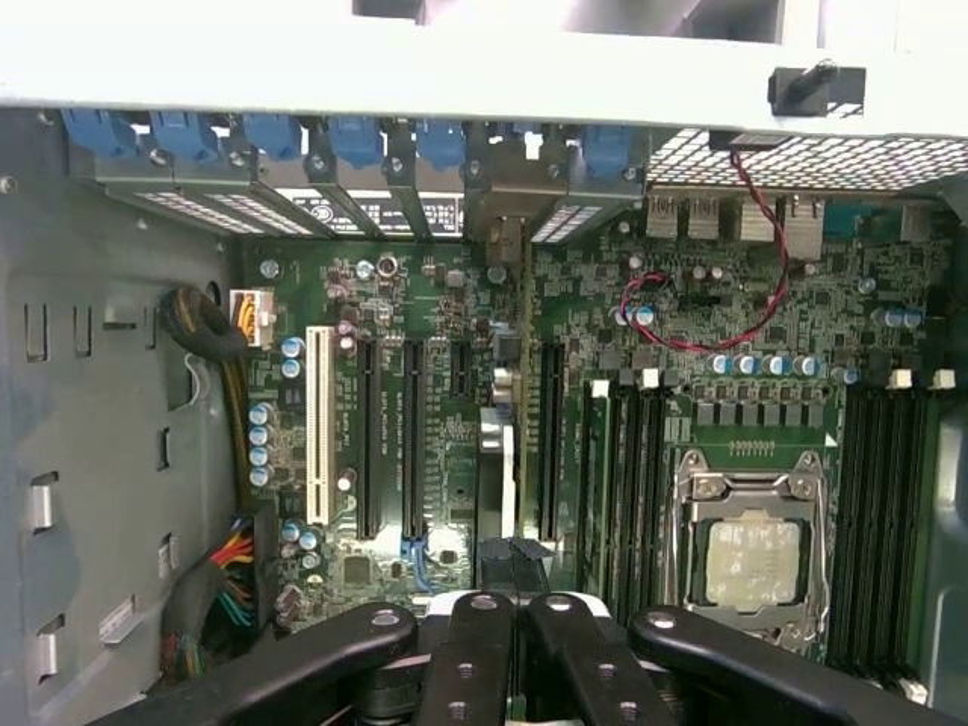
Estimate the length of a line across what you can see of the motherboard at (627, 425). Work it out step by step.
Real span ~ 30.9 cm
Opposite edges: (250, 417), (923, 432)
Span in the image = sqrt((923 - 250)**2 + (432 - 417)**2) = 673 px
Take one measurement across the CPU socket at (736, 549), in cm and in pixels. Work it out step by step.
Real span ~ 7.6 cm
Opposite edges: (668, 549), (825, 551)
Span in the image = sqrt((825 - 668)**2 + (551 - 549)**2) = 157 px
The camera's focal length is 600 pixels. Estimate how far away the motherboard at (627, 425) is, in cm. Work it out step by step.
Depth = focal length * real span / span in the image = 600 * 30.9 / 673 = 27.5 cm
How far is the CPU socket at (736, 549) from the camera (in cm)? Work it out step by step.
Depth = focal length * real span / span in the image = 600 * 7.6 / 157 = 29.0 cm
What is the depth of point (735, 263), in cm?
26.8
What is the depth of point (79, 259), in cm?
15.9
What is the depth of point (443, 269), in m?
0.264
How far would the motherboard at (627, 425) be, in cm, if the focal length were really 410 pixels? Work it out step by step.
Depth = focal length * real span / span in the image = 410 * 30.9 / 673 = 18.8 cm
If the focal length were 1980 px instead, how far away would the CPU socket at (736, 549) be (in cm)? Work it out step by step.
Depth = focal length * real span / span in the image = 1980 * 7.6 / 157 = 95.8 cm
